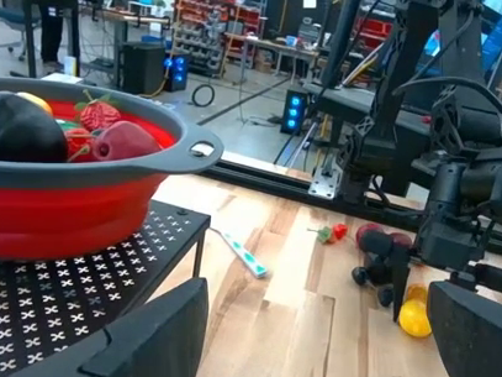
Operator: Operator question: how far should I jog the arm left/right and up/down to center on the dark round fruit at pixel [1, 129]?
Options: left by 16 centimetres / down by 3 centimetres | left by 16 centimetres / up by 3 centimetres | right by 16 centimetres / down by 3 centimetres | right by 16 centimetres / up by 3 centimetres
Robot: left by 16 centimetres / up by 3 centimetres
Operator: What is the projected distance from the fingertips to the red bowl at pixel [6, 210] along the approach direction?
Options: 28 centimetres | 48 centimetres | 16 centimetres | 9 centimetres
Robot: 9 centimetres
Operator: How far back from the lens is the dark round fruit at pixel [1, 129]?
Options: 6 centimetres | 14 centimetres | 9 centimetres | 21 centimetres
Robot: 21 centimetres
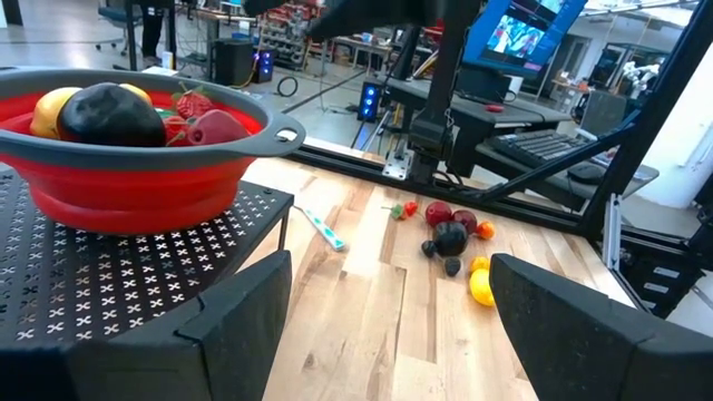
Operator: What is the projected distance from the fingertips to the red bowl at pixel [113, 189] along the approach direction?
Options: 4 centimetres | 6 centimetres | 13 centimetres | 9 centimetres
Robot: 9 centimetres
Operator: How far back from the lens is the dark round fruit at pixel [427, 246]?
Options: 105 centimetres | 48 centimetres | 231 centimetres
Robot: 48 centimetres
